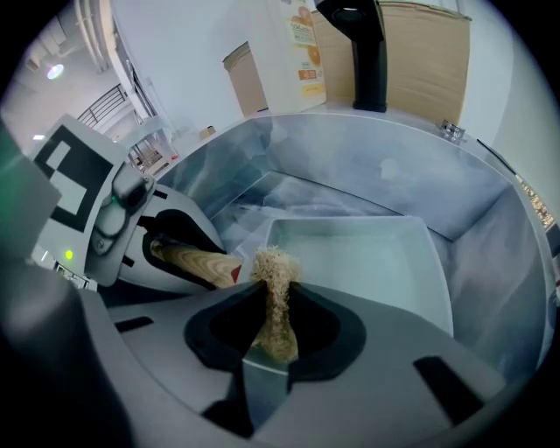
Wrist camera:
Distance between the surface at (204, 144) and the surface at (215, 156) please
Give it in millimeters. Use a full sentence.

The distance of the surface at (204, 144) from the surface at (215, 156) is about 29 millimeters.

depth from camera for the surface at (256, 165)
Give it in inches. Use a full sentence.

From the viewpoint of this photo, the surface at (256, 165) is 11.5 inches away.

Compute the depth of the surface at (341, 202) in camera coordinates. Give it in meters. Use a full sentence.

In this image, the depth of the surface at (341, 202) is roughly 0.217 meters.

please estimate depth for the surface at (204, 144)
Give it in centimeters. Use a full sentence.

The distance from the camera to the surface at (204, 144) is 18.8 centimeters.

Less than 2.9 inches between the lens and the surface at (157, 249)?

no

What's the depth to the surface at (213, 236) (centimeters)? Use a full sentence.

The z-distance from the camera to the surface at (213, 236) is 14.8 centimeters.

